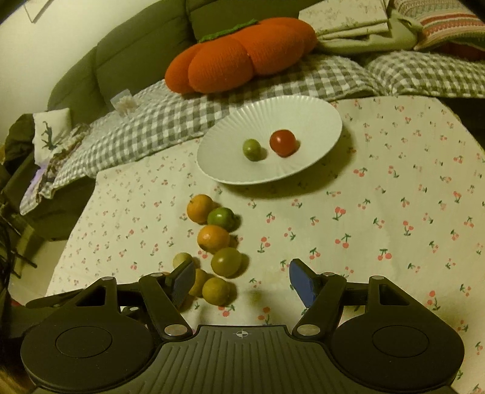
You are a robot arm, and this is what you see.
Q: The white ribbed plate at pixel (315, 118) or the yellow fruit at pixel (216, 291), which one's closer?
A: yellow fruit
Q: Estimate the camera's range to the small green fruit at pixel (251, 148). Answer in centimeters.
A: 30.7
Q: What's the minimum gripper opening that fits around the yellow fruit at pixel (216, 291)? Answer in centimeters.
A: 2.6
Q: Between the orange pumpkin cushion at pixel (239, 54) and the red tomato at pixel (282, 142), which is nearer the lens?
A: red tomato
